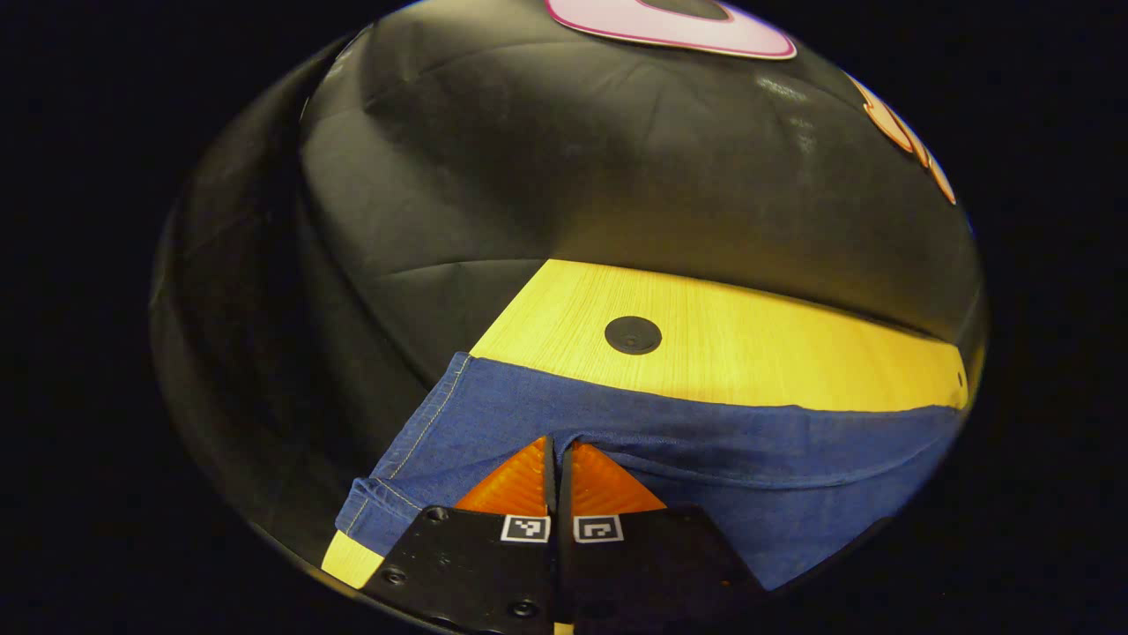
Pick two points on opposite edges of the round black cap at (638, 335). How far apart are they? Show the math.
Real span ≈ 5.3 cm
Edge pixels: (604, 335), (661, 335)
Span in pixels = 661 - 604 = 57 px
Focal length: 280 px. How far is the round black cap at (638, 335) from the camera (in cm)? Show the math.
Distance = focal length · real span / span in pixels = 280 · 5.3 / 57 = 26.0 cm
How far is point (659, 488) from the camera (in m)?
0.131
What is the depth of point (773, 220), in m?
0.232
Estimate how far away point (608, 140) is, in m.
0.236
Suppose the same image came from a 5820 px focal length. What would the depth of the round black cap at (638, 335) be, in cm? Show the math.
Distance = focal length · real span / span in pixels = 5820 · 5.3 / 57 = 541.2 cm
